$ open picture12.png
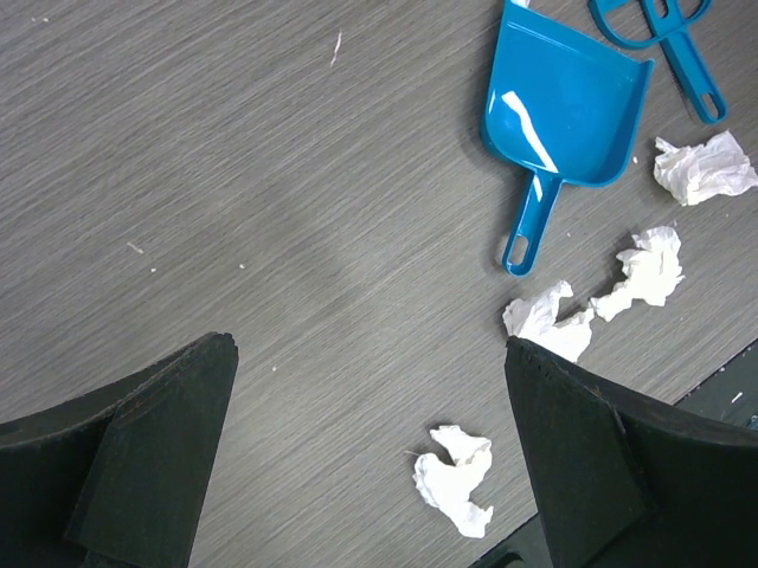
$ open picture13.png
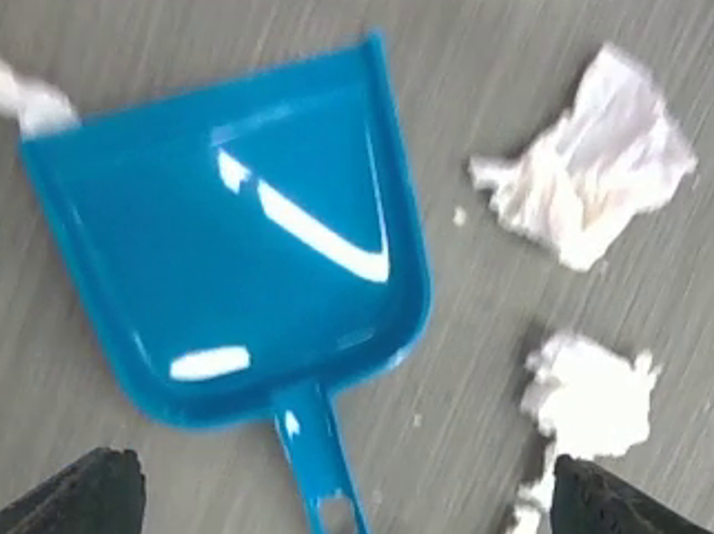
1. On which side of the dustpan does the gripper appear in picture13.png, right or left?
Right.
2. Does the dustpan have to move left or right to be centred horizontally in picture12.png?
Left.
